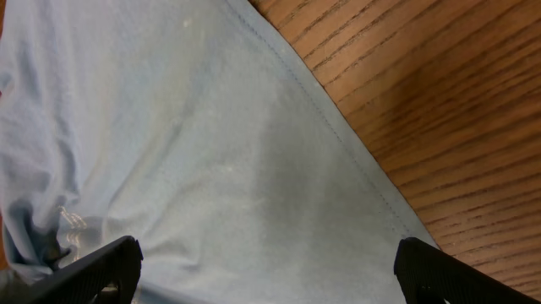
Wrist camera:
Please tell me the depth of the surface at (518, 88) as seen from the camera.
12.4 cm
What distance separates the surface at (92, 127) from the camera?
22.3 cm
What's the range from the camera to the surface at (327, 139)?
16.1 cm
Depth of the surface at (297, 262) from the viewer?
19.1 cm
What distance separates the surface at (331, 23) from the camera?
14.3 cm
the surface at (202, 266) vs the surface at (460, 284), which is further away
the surface at (202, 266)
